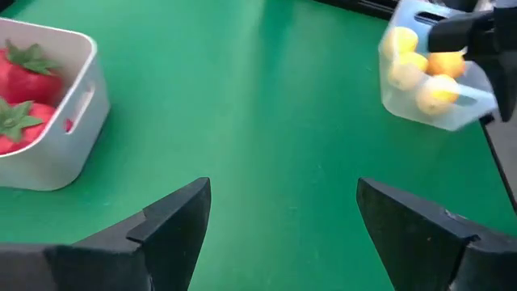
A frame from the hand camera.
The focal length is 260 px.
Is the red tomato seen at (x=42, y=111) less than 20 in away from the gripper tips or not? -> Yep.
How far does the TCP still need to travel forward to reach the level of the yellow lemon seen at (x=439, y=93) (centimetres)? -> 24.3 cm.
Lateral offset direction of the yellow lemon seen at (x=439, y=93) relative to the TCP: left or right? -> Right.
